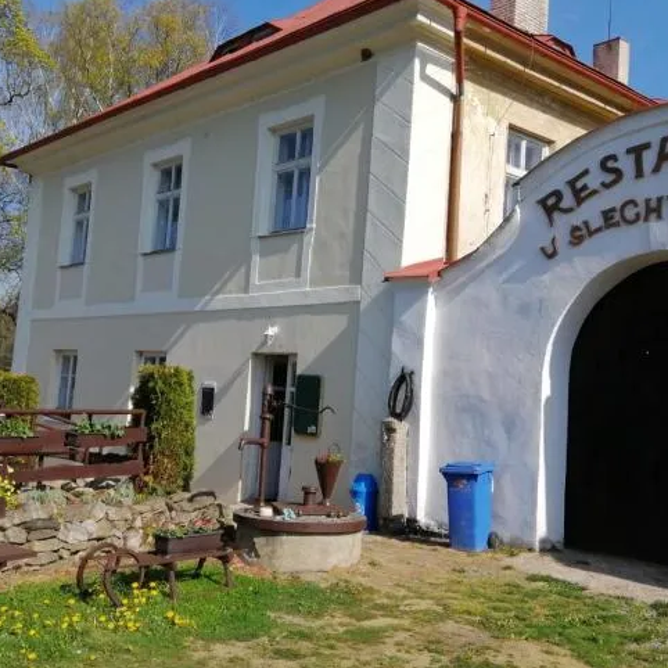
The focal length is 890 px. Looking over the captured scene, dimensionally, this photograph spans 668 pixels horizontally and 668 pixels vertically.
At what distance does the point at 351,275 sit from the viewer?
1106cm

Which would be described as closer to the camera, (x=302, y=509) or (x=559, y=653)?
(x=559, y=653)

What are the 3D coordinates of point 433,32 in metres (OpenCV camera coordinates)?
(1.17, -3.57, 10.47)

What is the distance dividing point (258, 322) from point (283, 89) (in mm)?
3268

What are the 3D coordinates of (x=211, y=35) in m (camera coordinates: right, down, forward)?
(-4.45, -10.84, 32.09)

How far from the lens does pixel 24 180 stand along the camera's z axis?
3219 cm

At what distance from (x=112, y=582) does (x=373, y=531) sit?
3925 millimetres

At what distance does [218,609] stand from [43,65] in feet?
72.2

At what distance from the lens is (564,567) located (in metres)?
8.08

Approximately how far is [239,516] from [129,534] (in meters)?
1.07

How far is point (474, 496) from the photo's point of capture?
8.82m

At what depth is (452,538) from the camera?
8.98m

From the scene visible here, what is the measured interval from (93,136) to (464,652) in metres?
13.1

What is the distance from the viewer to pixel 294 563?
744cm

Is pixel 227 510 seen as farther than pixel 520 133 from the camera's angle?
No

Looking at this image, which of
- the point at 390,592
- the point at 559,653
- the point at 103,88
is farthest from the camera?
the point at 103,88

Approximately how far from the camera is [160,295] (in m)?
14.3

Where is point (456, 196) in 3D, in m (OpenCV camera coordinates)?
(1.48, -1.67, 10.74)

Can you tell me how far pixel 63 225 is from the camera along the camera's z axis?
57.1ft

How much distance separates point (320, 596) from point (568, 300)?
12.7 feet

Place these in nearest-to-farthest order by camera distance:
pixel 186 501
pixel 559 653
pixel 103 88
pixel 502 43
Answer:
pixel 559 653 < pixel 186 501 < pixel 502 43 < pixel 103 88

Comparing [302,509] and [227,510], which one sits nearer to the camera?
[302,509]

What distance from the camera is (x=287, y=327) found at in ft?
38.9
